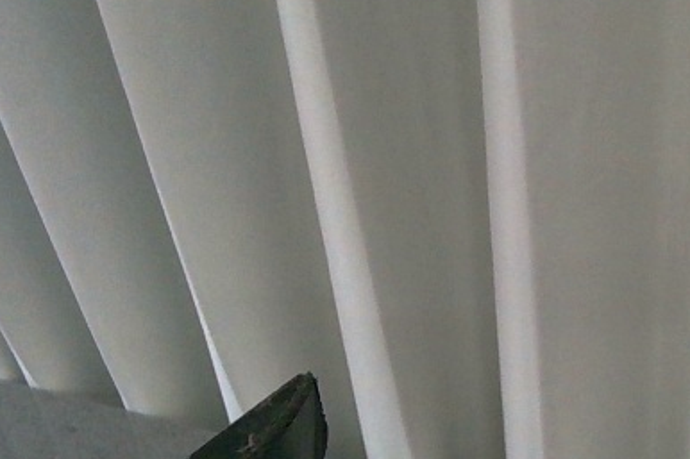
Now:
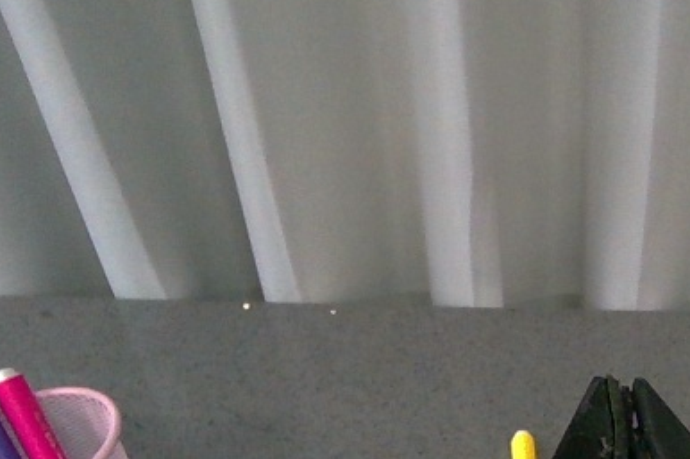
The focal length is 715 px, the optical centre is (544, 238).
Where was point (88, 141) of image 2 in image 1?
[375, 346]
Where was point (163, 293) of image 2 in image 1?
out of view
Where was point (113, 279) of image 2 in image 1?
[373, 458]
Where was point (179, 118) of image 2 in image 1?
[456, 320]
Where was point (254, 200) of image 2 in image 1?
[520, 422]
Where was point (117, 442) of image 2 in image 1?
out of view
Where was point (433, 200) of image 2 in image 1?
out of view
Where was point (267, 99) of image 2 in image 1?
[551, 337]
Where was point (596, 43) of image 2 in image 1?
out of view
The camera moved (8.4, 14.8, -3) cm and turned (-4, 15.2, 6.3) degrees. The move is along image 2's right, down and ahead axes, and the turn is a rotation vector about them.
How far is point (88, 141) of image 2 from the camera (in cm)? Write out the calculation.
In image 1: (375, 346)
Lens distortion: small
With the camera's turn undone = (375, 346) rotated by (4, -15.2, -6.3) degrees = (171, 334)
Shift in y = 334 - 141 = 193 px
Pixels from centre = 334 - 238 = 96 px
Depth = (focal length × move down - pixels from centre × move ahead) / shift = (715 × 14.8 - 96 × (-3)) / 193 = (10582 - (-288)) / 193 = 10870 / 193 = 56.3 cm
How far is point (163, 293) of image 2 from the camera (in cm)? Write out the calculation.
In image 1: out of view, so can't triangulate
Depth ≈ 64.3 cm
